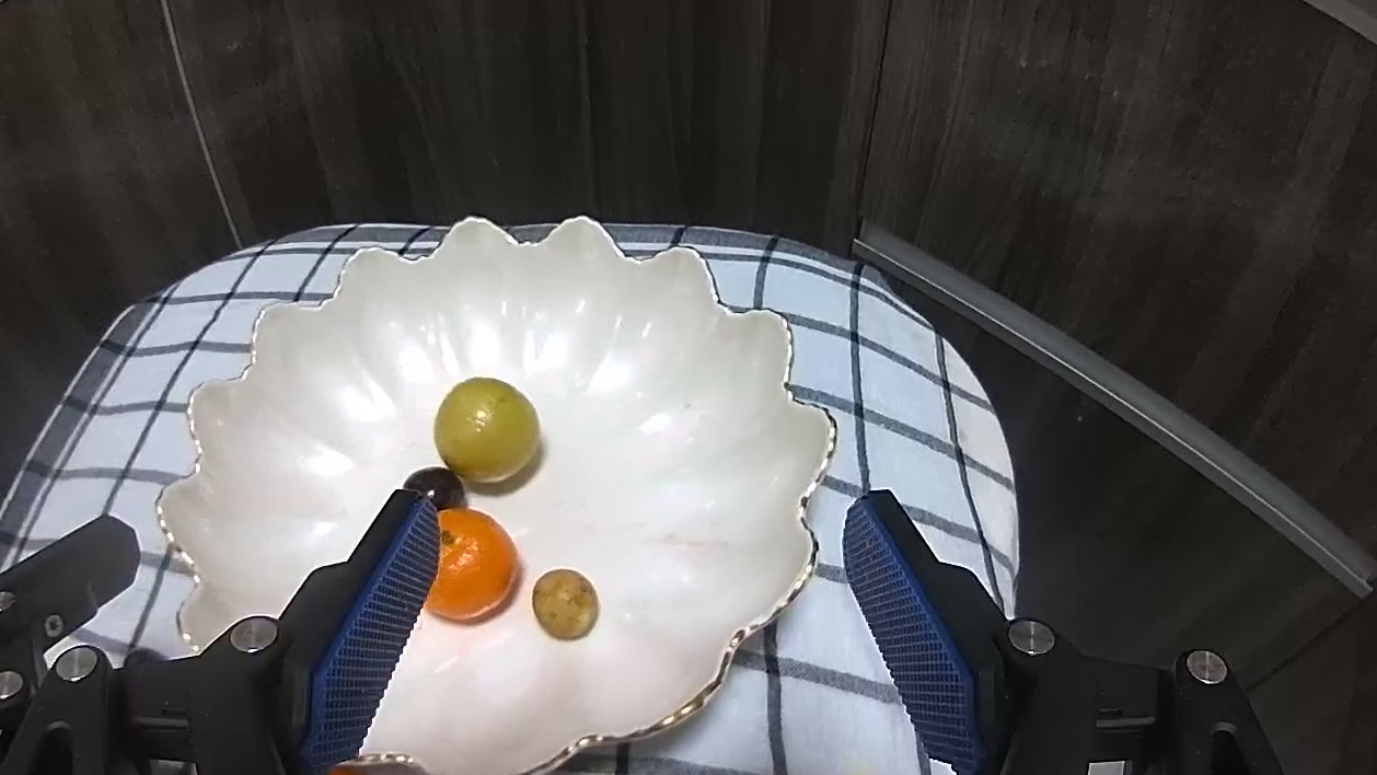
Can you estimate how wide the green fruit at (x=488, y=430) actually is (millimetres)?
approx. 47 millimeters
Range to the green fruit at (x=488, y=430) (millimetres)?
approx. 284 millimeters
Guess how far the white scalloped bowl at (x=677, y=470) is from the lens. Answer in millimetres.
approx. 310 millimeters
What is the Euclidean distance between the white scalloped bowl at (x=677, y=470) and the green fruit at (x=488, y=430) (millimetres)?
approx. 89 millimeters
